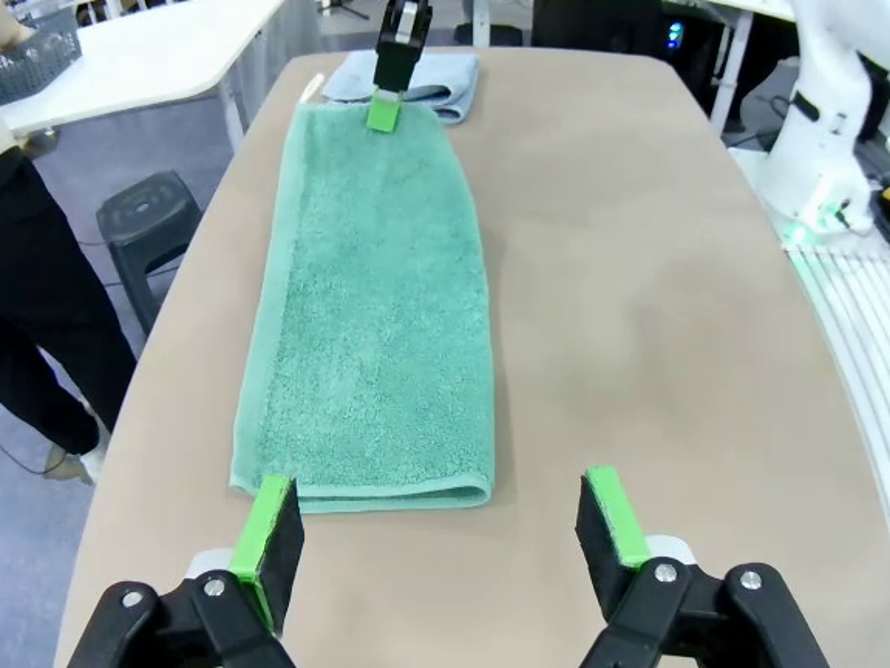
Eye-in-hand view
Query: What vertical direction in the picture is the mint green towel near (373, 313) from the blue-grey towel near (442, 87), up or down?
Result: down
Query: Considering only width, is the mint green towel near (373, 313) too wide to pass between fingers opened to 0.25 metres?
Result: No
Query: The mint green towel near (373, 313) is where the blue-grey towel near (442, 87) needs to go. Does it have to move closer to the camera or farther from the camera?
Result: closer
